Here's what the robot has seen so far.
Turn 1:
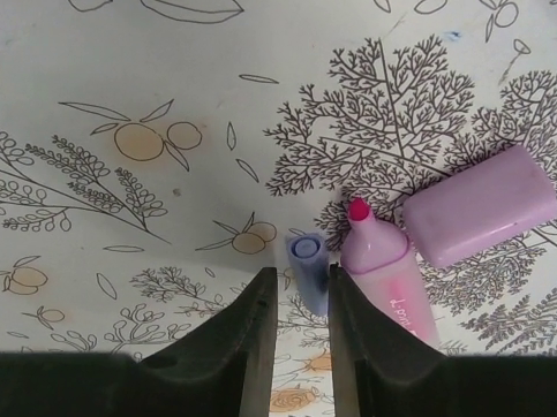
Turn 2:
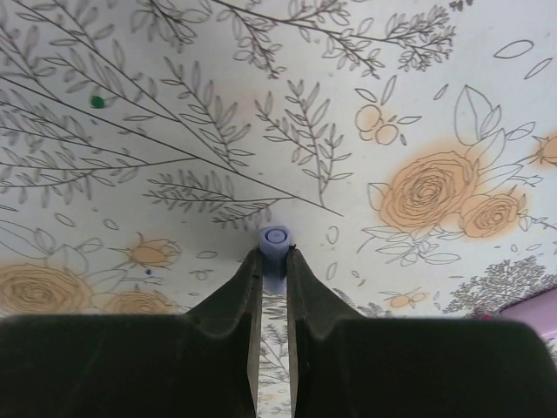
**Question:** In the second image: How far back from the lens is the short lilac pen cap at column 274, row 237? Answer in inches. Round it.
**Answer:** Maybe 5 in.

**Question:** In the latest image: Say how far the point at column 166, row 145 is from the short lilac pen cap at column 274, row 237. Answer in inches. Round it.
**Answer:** Estimated: 2 in.

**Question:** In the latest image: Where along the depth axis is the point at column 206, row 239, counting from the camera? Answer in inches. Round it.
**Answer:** That's 6 in.

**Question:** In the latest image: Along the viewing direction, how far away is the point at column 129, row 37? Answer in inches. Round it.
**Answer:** I'd estimate 4 in.

